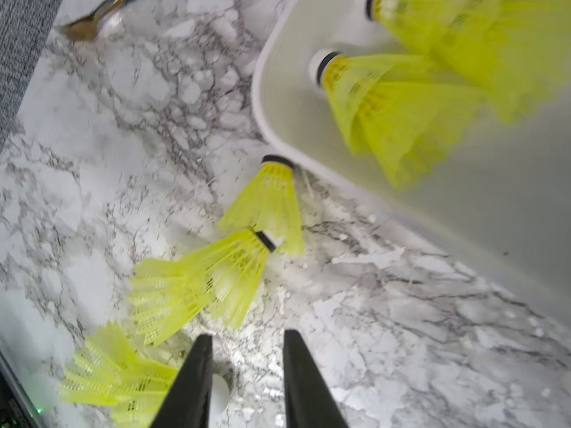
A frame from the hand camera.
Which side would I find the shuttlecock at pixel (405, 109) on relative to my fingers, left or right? The shuttlecock at pixel (405, 109)? right.
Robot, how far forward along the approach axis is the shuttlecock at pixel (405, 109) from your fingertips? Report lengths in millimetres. About 104 millimetres along the axis.
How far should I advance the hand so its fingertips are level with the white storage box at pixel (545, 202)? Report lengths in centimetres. Roughly 8.6 centimetres.
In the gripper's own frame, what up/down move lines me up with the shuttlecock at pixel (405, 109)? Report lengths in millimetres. The gripper should go 50 millimetres up.
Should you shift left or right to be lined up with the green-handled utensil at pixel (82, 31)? Going by the photo, left.
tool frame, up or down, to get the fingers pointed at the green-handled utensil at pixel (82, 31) Shift up.
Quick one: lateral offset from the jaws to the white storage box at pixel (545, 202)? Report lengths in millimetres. It's 172 millimetres to the right.
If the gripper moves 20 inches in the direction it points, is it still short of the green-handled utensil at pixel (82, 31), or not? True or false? False
